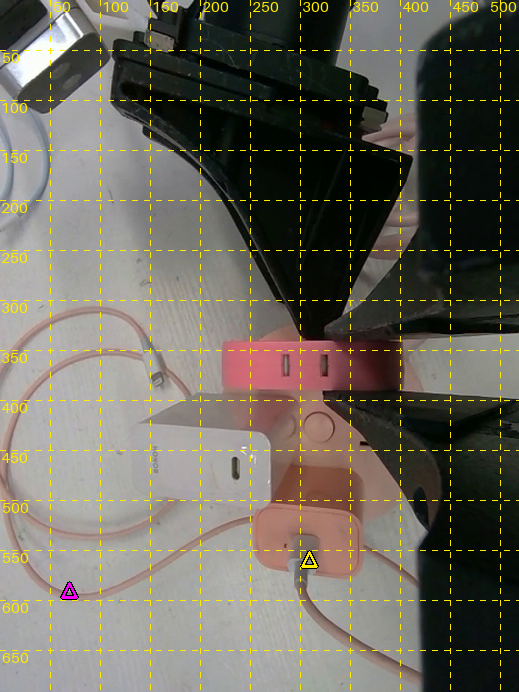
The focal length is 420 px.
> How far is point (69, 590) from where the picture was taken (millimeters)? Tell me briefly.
I'd estimate 227 millimetres.
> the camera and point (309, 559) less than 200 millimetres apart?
yes
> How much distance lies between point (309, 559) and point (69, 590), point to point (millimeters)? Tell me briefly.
Roughly 158 millimetres.
